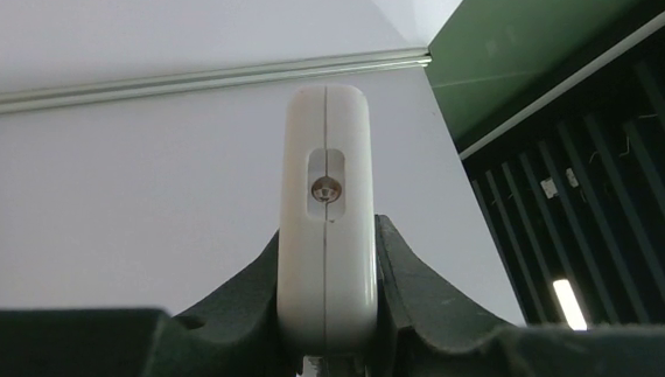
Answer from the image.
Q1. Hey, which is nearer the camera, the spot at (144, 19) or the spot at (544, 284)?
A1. The spot at (144, 19).

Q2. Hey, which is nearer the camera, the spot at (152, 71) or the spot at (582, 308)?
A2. The spot at (152, 71).

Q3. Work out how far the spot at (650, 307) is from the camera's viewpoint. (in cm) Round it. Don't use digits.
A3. One hundred ninety-seven centimetres.

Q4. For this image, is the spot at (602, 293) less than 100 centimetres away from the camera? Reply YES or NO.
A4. NO.

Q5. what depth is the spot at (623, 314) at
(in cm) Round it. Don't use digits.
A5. Two hundred ten centimetres.

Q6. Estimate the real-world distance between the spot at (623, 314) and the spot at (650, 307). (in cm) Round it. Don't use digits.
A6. Fifteen centimetres.

